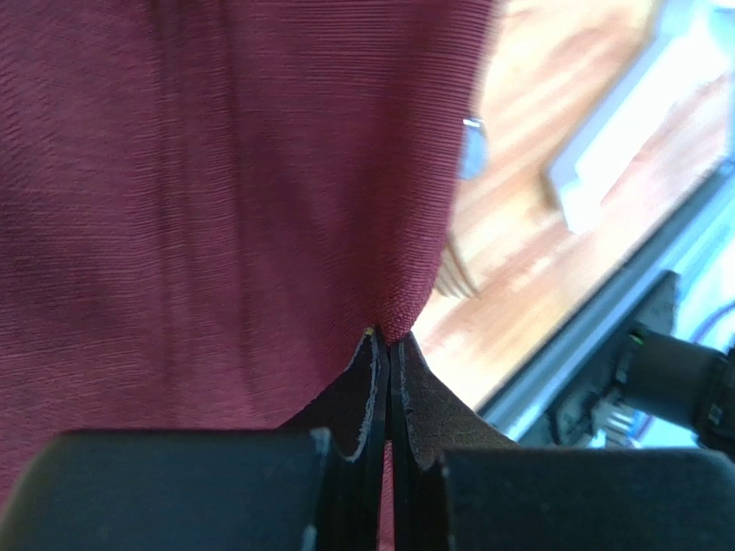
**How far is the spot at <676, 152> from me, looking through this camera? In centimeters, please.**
It's 39.4 cm away.

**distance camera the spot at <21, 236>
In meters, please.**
It's about 0.129 m away.

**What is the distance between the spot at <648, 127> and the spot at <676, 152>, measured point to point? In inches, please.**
~4.9 in

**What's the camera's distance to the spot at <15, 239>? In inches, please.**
Its depth is about 5.1 in.

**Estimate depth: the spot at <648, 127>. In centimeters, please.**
It's roughly 29.8 cm from the lens.

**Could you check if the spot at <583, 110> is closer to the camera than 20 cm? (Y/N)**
N

